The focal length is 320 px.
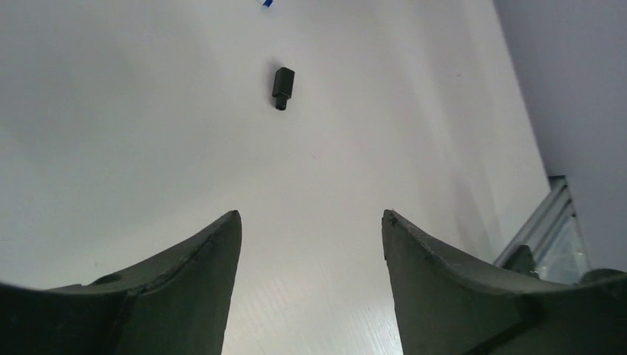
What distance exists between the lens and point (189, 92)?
0.222 metres

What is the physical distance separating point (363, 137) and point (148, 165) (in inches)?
7.50

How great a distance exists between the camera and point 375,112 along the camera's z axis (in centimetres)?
32.4

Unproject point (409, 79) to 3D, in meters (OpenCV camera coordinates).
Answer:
(0.107, -0.113, 0.360)

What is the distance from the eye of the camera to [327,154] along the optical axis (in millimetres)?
284

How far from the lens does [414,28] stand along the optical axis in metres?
0.376

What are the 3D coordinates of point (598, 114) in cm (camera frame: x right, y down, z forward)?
(45.6, -10.4, 50.6)

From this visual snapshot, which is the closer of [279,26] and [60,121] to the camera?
[60,121]

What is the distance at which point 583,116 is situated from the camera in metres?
0.521

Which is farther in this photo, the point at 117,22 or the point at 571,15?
the point at 571,15

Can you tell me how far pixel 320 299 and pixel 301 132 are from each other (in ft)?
0.465

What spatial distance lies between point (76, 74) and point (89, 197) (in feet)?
0.242

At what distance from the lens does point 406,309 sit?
0.110m

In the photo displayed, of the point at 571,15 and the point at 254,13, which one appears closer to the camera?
the point at 254,13

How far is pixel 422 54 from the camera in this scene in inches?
14.95

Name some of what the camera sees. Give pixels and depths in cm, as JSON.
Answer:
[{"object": "black cap", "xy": [282, 88], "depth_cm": 25.5}]

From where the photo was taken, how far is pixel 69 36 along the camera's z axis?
0.186 m

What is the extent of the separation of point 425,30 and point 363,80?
0.460 feet
